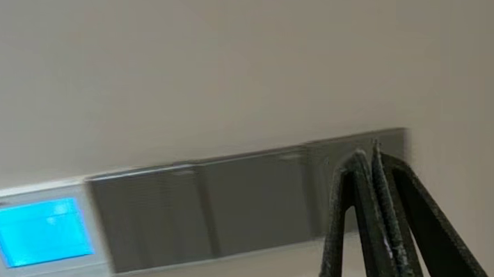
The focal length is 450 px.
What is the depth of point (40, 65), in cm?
31.4
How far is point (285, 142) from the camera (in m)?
0.361
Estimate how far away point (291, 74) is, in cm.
34.2
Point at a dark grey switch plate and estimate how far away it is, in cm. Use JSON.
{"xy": [261, 214], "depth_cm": 36.4}
